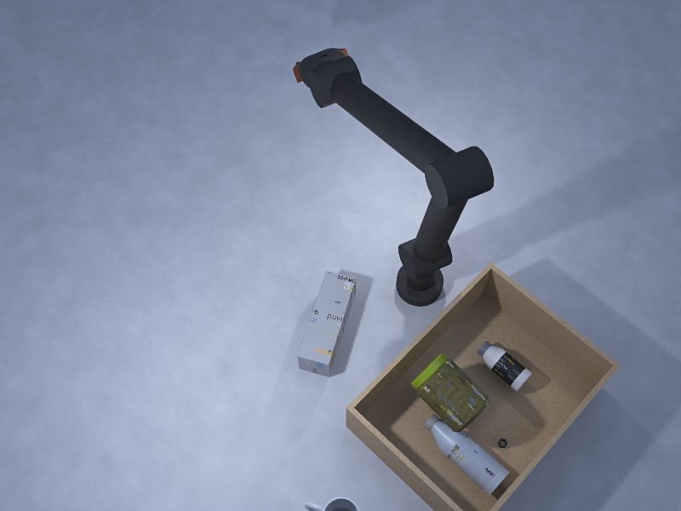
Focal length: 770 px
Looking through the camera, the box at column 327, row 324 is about 4.9 feet away.
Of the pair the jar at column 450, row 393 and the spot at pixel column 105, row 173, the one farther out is the spot at pixel column 105, row 173.
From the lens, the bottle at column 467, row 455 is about 4.5 feet away.
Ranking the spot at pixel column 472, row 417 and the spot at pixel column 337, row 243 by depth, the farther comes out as the spot at pixel column 337, row 243.
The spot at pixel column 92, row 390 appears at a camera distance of 4.9 feet.
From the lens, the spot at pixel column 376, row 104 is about 4.2 feet away.
